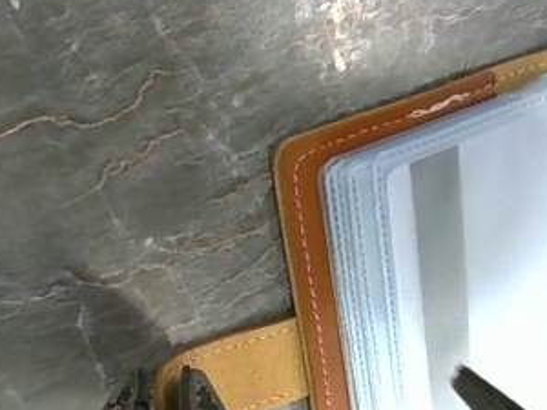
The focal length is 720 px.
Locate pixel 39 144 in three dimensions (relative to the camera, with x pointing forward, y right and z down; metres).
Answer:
(0.126, -0.042, -0.011)

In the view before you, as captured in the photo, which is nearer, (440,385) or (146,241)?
(146,241)

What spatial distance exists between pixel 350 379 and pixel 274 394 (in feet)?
0.063

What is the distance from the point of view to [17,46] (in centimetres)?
12.1

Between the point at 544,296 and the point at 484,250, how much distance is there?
2.7 centimetres

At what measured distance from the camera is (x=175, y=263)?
0.477ft

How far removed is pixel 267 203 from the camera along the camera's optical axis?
6.03 inches

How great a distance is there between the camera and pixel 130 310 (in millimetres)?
142

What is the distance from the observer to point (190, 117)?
14.0 centimetres

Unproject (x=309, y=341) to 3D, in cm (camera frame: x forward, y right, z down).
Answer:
(16.3, 0.8, 3.1)

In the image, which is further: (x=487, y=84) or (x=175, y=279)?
(x=487, y=84)

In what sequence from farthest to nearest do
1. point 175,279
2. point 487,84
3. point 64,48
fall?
point 487,84 > point 175,279 > point 64,48

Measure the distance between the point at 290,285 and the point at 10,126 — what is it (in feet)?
0.230

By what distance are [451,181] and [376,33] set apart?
0.114 feet

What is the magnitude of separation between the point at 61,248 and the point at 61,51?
0.117ft

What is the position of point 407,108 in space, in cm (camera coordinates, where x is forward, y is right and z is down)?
(16.0, 2.8, -2.0)

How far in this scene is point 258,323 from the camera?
0.523 feet

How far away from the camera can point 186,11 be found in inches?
5.31

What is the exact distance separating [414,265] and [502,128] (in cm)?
3.4

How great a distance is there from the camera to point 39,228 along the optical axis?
129 millimetres

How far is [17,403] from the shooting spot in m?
0.134

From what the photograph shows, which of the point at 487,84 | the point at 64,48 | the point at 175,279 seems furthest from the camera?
the point at 487,84

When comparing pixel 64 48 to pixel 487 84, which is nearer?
pixel 64 48
